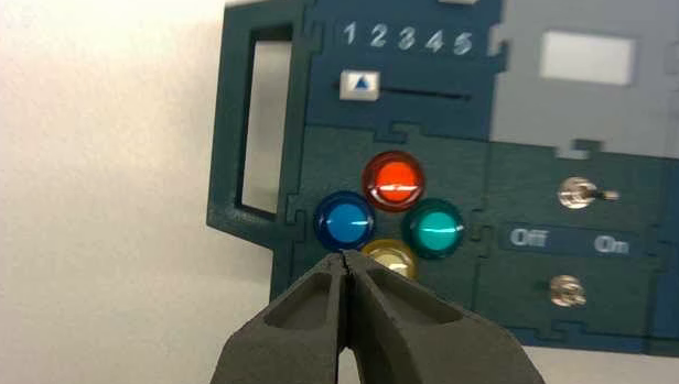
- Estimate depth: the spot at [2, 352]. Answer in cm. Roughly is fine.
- 32 cm
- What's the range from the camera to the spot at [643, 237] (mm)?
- 269 mm
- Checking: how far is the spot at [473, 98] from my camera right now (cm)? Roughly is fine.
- 26 cm
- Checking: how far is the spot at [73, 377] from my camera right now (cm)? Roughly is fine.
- 33 cm
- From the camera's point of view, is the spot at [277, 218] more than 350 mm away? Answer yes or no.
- no
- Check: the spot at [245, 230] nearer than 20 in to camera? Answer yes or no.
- yes
